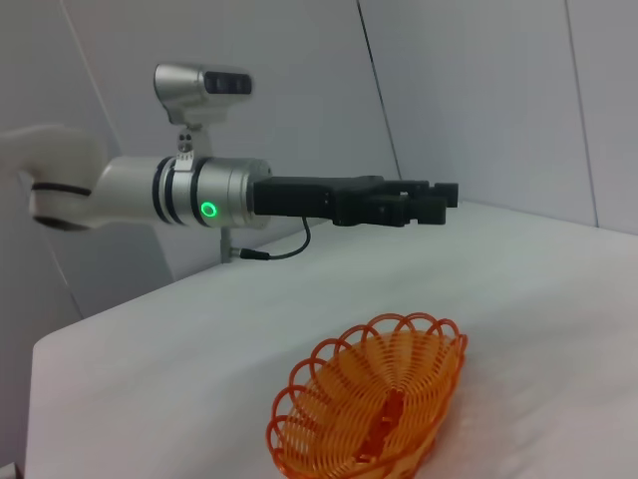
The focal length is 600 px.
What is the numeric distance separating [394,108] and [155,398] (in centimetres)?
60.1

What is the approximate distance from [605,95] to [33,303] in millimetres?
914

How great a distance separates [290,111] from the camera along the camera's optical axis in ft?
3.12

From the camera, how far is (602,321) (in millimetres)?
490

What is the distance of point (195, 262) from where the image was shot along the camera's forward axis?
0.95 metres

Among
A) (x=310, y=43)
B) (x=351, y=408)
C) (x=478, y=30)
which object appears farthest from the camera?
(x=310, y=43)

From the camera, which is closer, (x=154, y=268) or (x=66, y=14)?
(x=66, y=14)

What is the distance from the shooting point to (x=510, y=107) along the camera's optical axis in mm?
712

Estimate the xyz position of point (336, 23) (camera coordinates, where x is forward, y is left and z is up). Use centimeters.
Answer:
(94.8, -1.7, 34.0)

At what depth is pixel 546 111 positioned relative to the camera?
662 mm

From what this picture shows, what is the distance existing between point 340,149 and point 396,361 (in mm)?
576

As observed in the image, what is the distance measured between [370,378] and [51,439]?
31.2cm

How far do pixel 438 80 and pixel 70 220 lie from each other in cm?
54.0

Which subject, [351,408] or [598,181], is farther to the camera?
[598,181]

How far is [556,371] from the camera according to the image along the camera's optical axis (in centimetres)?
44.6

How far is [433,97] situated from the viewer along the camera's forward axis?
85.6 cm

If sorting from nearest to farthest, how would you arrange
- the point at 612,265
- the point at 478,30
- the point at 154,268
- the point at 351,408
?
the point at 351,408 < the point at 612,265 < the point at 478,30 < the point at 154,268

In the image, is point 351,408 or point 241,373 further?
point 241,373

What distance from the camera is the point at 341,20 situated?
950 mm

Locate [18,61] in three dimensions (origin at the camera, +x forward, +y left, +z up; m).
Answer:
(0.815, 0.410, 0.240)

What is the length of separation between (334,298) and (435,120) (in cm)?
34.0

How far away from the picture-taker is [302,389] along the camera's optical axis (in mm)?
466

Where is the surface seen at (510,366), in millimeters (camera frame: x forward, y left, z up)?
(468, -143, -97)
